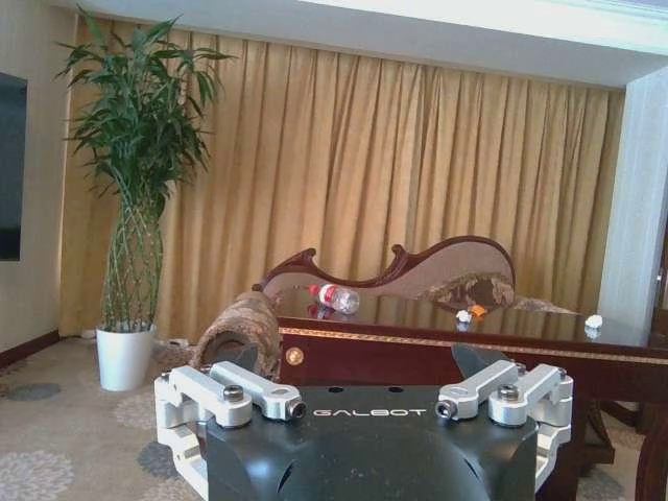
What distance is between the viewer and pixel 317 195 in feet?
10.174

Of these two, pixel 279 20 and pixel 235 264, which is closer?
pixel 279 20

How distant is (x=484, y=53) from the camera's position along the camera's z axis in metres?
2.704

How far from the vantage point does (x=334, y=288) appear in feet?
3.750

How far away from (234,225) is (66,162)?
1257 mm

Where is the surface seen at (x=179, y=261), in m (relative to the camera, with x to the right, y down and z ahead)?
(-1.164, 0.038, 3.059)

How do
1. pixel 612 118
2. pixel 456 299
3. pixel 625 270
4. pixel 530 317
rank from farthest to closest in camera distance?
1. pixel 612 118
2. pixel 625 270
3. pixel 456 299
4. pixel 530 317

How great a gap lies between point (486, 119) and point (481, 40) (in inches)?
32.53

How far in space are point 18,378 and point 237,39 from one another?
262.9 centimetres

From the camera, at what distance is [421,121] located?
10.353ft

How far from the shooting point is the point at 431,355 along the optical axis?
3.440 feet

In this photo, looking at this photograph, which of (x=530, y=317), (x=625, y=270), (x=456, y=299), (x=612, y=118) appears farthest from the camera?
(x=612, y=118)

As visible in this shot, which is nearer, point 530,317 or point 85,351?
point 530,317

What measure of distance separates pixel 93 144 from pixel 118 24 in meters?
1.160

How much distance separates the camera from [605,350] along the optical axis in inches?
42.49

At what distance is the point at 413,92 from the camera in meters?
3.114

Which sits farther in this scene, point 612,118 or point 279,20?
point 612,118

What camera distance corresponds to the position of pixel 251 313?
1930 mm

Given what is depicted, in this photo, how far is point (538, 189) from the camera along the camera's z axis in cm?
331.8

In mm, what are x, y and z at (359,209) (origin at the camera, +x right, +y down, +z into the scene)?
(184, -360, 3162)

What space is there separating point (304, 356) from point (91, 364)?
2245 mm

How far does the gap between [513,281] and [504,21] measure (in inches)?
61.87

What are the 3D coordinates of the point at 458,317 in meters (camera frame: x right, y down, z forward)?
(0.355, 0.177, 1.186)
